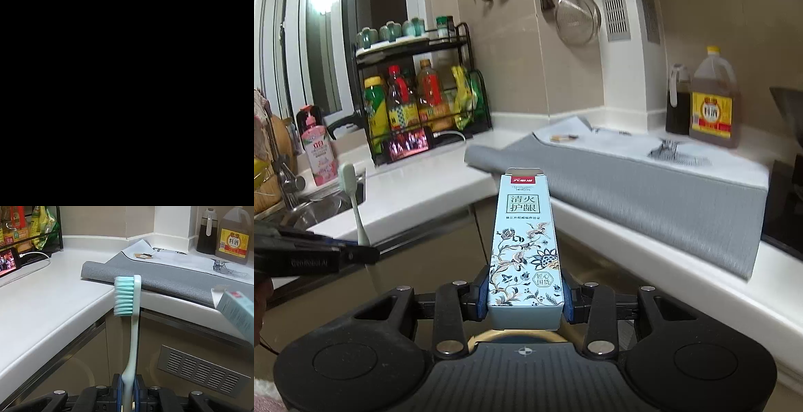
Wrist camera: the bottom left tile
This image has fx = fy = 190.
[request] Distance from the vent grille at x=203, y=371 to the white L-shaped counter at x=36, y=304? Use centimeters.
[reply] 39.9
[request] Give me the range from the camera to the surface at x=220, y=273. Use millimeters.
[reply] 487
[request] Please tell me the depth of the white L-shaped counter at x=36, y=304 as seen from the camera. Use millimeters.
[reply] 341
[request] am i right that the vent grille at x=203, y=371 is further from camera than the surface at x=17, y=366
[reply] yes
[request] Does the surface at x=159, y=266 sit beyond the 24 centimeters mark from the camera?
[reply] yes
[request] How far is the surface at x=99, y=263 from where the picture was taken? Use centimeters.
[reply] 42.7
